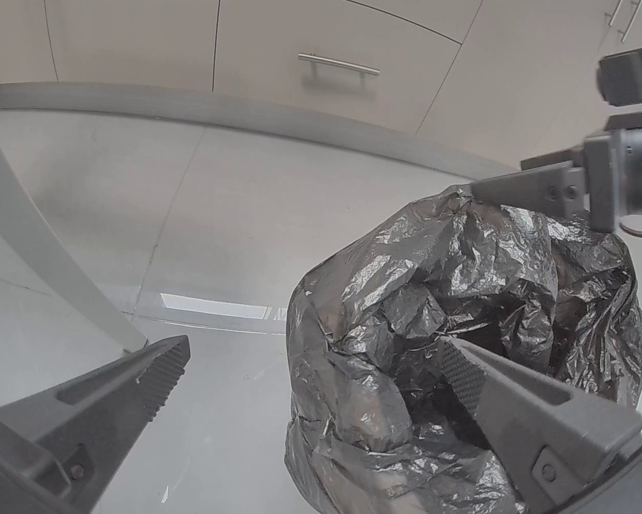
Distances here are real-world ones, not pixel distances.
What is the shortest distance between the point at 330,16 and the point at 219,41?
0.665 ft

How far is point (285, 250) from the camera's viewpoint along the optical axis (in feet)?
1.393

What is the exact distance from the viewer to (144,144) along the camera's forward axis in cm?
45.9

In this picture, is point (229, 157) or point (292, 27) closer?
point (292, 27)

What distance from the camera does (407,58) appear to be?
0.402 metres

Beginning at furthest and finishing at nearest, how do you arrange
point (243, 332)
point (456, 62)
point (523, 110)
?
point (523, 110) > point (456, 62) > point (243, 332)

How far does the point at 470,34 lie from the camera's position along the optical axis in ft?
1.161

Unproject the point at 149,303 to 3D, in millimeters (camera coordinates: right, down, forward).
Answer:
(-225, 68, 315)

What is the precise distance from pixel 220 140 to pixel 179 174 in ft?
0.469

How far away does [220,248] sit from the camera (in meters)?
0.392

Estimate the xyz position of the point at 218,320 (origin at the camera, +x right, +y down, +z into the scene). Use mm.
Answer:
(-132, 86, 334)

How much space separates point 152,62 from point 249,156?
0.917ft

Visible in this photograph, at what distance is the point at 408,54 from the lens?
39.5 centimetres

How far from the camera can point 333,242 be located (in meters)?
0.460

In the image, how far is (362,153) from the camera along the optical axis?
64.8 centimetres

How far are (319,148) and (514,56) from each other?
496 mm

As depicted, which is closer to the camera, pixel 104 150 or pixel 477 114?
pixel 104 150

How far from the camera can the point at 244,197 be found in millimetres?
459

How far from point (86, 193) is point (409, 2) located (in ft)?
2.187

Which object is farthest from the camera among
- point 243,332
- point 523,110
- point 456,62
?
point 523,110

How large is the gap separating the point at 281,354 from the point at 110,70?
612 millimetres

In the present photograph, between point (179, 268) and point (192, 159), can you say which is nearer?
point (179, 268)

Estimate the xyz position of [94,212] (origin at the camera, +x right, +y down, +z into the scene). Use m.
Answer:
(-0.379, -0.061, 0.350)
